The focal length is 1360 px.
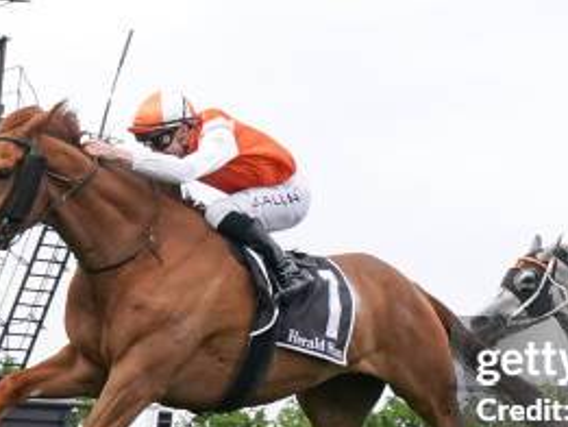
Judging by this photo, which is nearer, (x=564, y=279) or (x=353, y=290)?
(x=353, y=290)

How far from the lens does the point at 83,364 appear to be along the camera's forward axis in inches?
247

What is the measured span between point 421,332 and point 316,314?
0.98 meters

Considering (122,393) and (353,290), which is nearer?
(122,393)

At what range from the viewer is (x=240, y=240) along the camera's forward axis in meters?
6.67

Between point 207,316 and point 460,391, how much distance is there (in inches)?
90.9

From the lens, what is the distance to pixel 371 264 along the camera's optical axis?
7.65m

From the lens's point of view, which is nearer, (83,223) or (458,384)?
(83,223)

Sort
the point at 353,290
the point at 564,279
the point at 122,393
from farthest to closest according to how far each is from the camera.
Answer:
1. the point at 564,279
2. the point at 353,290
3. the point at 122,393

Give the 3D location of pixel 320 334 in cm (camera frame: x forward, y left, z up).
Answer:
(675, -18, -60)

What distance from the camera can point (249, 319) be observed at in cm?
648

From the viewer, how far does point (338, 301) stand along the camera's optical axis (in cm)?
695

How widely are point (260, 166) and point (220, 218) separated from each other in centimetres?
56

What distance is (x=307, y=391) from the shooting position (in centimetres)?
748

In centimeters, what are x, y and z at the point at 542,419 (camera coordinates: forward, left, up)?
(876, -169, -134)

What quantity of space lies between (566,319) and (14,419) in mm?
19791

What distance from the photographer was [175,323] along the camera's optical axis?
20.1 ft

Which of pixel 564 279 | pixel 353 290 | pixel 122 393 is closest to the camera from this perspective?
pixel 122 393

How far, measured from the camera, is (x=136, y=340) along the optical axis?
6054mm

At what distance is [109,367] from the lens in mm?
6233

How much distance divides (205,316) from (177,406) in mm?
464

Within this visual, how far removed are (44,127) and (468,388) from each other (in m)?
3.25

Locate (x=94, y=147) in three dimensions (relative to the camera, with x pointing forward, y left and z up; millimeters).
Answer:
(6427, 890, 312)
